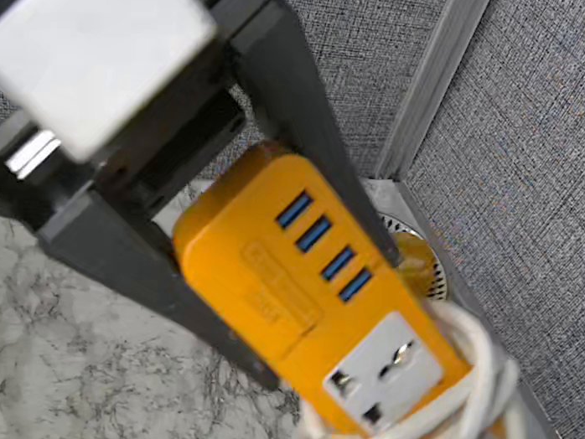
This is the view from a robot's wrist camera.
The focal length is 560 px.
Q: What width must the gripper clear to close on the smooth rectangular power strip at <281, 260>? Answer in mm.
A: 46 millimeters
Q: What is the maximum extent of the smooth rectangular power strip at <281, 260>? Answer in mm.
A: 93 millimeters
Q: What's the depth of the smooth rectangular power strip at <281, 260> in this frame? Answer in mm.
A: 161 millimeters
